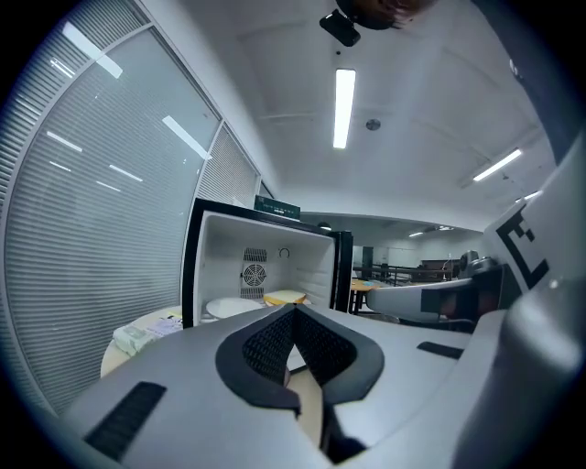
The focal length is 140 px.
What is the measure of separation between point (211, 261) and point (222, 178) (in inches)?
47.89

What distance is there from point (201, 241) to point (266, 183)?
2396mm

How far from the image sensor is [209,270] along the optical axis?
413mm

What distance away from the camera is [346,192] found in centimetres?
281.9

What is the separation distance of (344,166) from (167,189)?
9.980 feet

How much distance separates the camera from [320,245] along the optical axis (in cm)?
46.9

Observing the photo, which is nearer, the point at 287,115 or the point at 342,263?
the point at 342,263

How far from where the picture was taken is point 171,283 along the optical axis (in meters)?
0.802

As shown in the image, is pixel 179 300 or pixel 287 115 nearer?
pixel 179 300

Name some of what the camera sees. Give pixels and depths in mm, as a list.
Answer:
- white plate [234,308]: 325 mm
- sandwich [286,298]: 417 mm

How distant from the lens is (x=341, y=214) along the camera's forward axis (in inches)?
114.98

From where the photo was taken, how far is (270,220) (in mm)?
321

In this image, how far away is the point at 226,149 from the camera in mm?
1290

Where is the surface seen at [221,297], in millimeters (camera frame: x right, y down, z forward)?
(-243, 212, 427)

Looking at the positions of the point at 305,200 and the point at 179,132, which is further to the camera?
the point at 305,200

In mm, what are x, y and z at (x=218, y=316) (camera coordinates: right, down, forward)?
(-174, 192, 280)

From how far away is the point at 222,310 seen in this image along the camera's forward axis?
30.8cm

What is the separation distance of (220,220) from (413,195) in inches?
147.74
